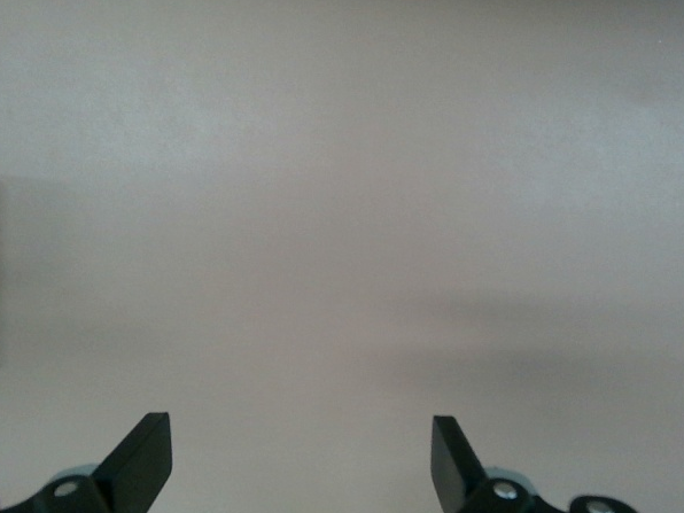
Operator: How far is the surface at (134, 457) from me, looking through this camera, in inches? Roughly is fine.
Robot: Approximately 5 inches.
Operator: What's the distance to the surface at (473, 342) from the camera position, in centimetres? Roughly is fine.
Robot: Approximately 57 centimetres.
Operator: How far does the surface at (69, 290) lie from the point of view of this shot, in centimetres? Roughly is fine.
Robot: Approximately 56 centimetres.
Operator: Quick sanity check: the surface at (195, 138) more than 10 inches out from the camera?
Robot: Yes.
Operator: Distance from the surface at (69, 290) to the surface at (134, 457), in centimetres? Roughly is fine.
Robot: Approximately 52 centimetres.
